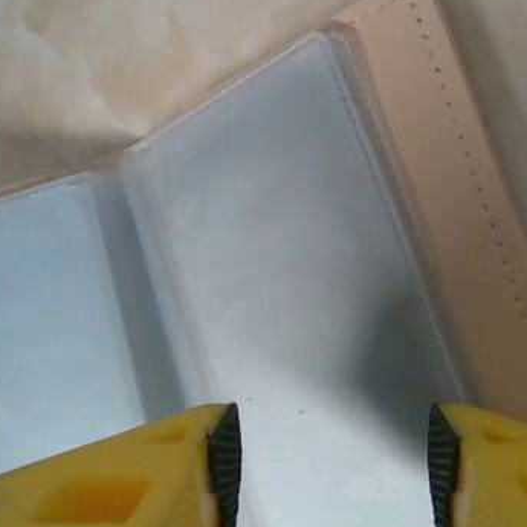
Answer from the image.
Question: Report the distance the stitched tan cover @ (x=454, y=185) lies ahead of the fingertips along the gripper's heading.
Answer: 0.026 metres

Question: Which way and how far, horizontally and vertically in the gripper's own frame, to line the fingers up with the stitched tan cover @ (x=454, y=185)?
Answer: right by 0.020 metres, up by 0.031 metres

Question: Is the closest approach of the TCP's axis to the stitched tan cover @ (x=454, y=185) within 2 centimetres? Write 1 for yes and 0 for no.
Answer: 0

